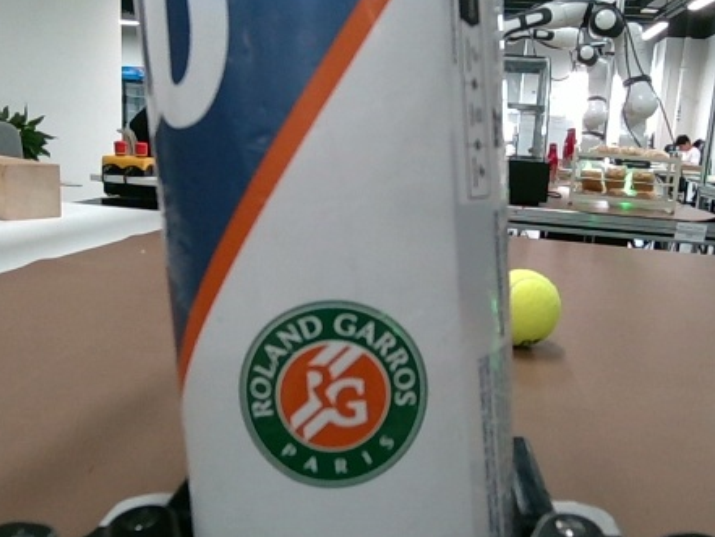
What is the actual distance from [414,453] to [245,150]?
0.177 feet

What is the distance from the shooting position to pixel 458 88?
0.10 metres

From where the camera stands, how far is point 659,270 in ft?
3.05

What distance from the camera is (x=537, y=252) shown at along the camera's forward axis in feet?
3.40

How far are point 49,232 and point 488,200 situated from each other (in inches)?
40.64

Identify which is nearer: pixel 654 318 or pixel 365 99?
pixel 365 99

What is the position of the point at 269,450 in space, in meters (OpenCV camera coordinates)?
(-0.014, 0.029, 0.102)

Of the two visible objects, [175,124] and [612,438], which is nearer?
[175,124]

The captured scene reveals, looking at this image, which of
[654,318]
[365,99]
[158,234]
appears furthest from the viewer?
[158,234]

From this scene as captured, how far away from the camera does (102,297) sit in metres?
0.64

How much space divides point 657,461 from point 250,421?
0.32m

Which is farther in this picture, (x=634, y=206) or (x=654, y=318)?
(x=634, y=206)

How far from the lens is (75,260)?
0.79 meters

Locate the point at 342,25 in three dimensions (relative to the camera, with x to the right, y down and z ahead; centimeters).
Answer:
(-0.2, -3.5, 8.9)

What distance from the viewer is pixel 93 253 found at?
0.84m

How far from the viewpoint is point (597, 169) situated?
6.350 ft

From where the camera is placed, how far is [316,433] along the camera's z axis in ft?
0.33

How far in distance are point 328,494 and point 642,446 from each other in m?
0.33

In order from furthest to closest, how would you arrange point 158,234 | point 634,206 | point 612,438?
point 634,206 > point 158,234 > point 612,438

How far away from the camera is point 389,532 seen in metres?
0.10

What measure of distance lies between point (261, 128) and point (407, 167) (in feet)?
0.07

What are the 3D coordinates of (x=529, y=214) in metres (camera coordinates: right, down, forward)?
(0.470, -0.147, 1.684)
